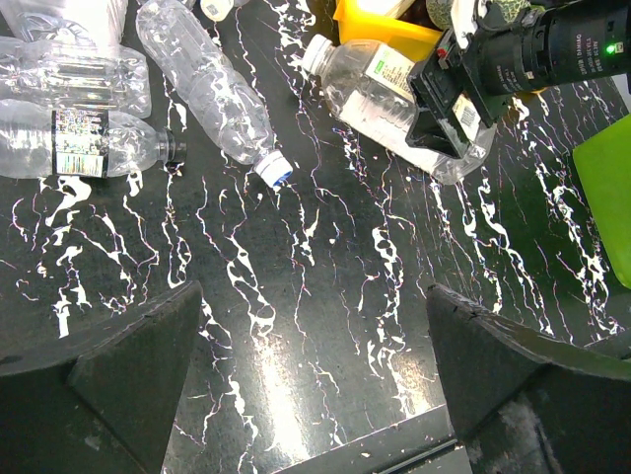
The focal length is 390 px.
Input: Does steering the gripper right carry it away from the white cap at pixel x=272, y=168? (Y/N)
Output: Y
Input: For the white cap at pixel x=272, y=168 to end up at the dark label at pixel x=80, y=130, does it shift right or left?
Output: left
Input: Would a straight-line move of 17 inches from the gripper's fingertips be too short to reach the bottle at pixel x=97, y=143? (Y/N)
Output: N
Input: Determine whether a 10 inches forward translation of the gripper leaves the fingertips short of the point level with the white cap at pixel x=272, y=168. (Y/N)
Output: N
